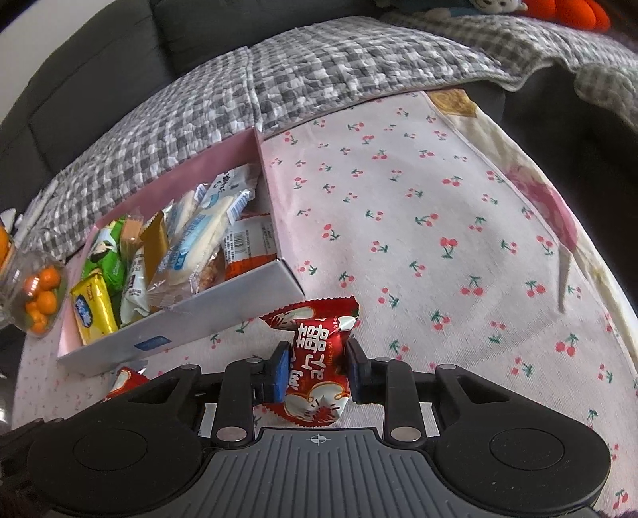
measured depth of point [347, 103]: 28.7 centimeters.
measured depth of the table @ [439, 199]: 20.8 centimeters.
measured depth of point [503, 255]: 16.7 centimeters.
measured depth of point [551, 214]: 17.0 centimeters.
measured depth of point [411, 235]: 20.0 centimeters.
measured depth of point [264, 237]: 21.3 centimeters.
